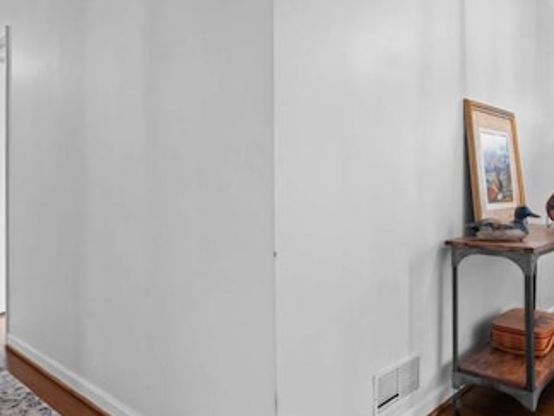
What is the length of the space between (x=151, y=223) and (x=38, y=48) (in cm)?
160

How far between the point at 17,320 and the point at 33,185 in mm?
930

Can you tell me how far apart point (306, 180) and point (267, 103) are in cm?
30

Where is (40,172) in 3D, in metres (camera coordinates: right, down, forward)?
(-1.40, -0.22, 3.09)

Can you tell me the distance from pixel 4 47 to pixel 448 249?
10.9 feet

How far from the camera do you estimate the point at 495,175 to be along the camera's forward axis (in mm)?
2887

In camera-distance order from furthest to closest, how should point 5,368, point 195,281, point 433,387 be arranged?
point 5,368 > point 433,387 > point 195,281

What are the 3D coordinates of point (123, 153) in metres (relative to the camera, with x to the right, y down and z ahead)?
(-0.70, -0.26, 2.38)

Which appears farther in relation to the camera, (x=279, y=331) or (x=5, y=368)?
(x=5, y=368)

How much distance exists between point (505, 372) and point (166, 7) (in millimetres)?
2249

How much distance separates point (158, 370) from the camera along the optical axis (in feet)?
7.28

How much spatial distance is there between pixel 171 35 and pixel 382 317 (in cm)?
145

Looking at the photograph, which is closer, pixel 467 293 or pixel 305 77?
pixel 305 77

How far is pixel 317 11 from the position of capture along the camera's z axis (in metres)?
1.80

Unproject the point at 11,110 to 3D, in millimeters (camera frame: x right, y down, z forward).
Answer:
(-1734, -645, 3383)

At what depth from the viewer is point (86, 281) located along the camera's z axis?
2695 mm

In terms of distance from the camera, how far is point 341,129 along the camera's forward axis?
1908mm

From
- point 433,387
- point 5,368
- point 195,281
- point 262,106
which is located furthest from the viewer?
point 5,368

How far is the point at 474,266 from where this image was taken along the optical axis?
2802 mm

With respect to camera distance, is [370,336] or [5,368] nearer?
[370,336]

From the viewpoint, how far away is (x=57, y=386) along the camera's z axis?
9.61 ft

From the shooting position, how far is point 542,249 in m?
2.28

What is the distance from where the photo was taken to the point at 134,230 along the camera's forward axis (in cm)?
233
